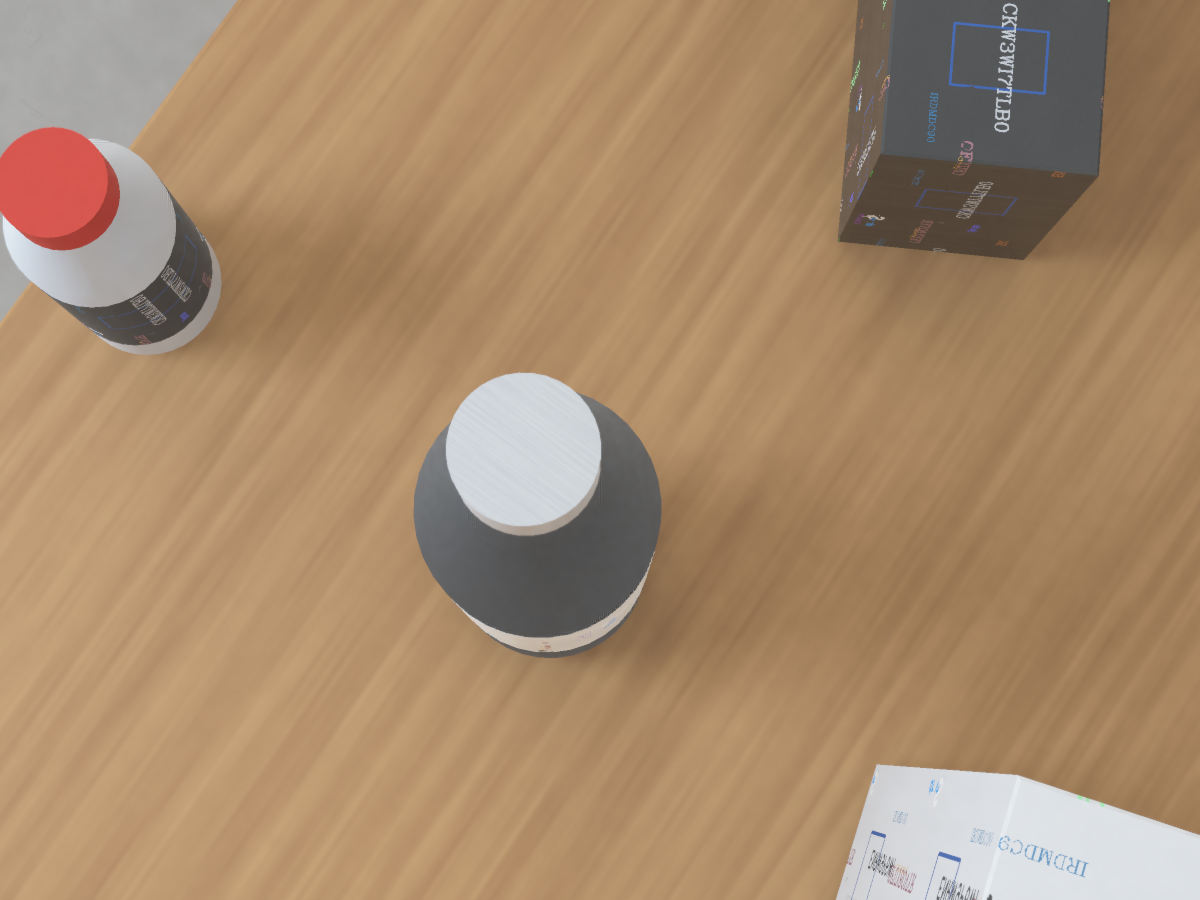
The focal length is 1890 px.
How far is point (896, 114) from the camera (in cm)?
51.9
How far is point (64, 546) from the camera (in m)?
0.59
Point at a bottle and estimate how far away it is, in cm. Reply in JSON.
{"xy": [538, 515], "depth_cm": 36.4}
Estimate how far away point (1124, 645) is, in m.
0.59
